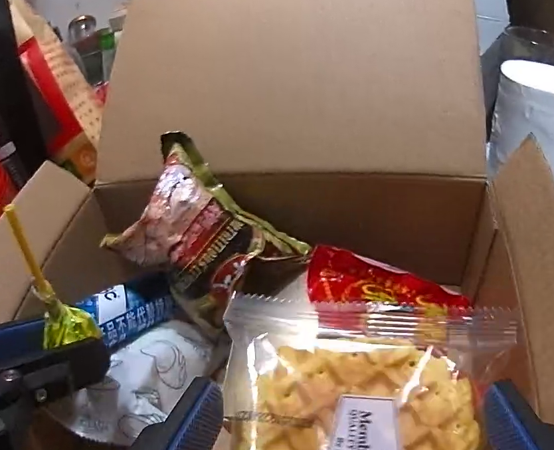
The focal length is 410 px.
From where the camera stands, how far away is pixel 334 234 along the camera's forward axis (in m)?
0.23

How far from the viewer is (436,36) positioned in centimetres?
19.3

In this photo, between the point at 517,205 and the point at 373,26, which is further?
the point at 373,26

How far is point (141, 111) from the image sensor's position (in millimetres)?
238

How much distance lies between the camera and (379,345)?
126 mm

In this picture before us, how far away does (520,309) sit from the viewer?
13.0 cm

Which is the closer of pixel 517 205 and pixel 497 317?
pixel 497 317

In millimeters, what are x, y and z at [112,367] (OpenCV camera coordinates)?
(-84, 67, 184)

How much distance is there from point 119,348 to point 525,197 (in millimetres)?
205

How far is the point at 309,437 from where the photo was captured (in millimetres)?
111

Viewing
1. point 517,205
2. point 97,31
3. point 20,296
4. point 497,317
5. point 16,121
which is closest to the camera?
point 497,317

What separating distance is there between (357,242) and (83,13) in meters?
0.56

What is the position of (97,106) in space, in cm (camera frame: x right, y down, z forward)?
(-14.9, -9.8, 30.4)

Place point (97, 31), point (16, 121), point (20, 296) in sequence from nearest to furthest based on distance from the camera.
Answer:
point (20, 296) < point (16, 121) < point (97, 31)

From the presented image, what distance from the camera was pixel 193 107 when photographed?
22.7 centimetres

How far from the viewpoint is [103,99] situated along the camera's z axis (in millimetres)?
372

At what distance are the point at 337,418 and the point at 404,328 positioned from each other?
0.04 meters

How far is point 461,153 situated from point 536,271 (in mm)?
81

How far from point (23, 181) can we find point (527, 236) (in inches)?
13.04

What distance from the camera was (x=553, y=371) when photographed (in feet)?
0.32

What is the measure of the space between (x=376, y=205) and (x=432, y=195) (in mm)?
30

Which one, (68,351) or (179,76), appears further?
(179,76)

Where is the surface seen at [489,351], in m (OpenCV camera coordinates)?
(0.069, 0.041, 0.117)
